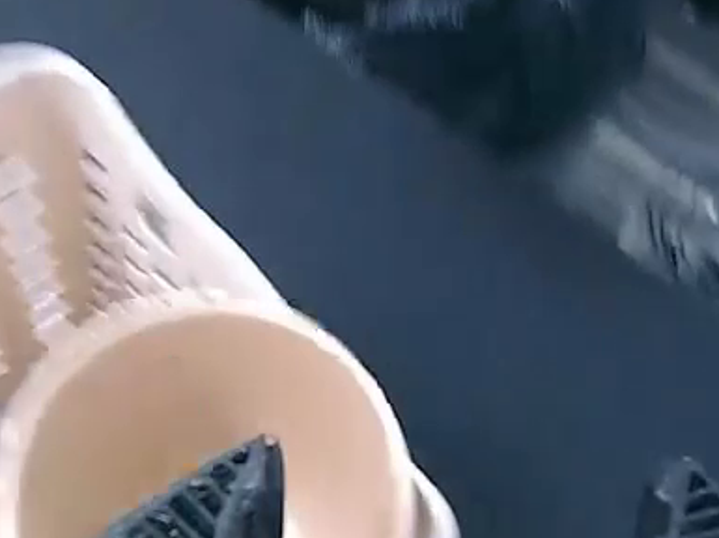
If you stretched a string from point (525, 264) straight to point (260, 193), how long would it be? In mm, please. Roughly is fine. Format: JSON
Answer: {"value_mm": 127}
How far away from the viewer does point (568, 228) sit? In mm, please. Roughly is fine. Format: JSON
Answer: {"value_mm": 412}
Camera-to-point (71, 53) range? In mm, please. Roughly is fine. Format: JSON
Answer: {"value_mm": 379}
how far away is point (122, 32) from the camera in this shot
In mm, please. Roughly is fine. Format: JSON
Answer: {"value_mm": 391}
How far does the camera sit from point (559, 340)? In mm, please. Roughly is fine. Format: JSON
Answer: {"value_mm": 386}
